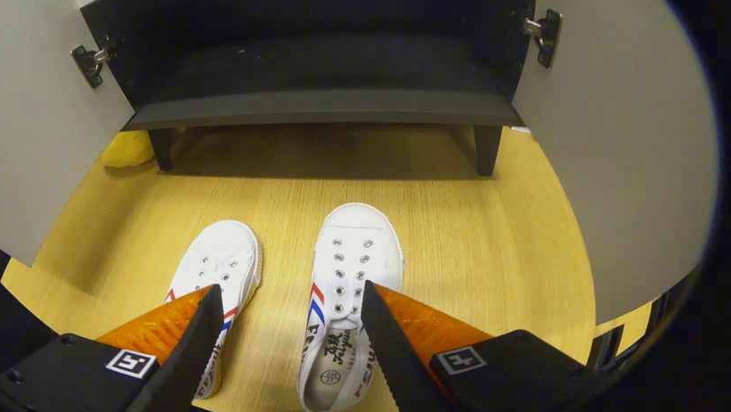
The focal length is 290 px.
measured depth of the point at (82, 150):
16.6 centimeters.
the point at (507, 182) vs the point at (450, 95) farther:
The point at (507, 182).
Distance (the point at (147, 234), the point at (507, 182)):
47.8 centimeters.
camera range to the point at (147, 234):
26.9 centimeters.
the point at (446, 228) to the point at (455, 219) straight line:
1.8 centimeters.
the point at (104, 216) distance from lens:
27.2 centimeters.
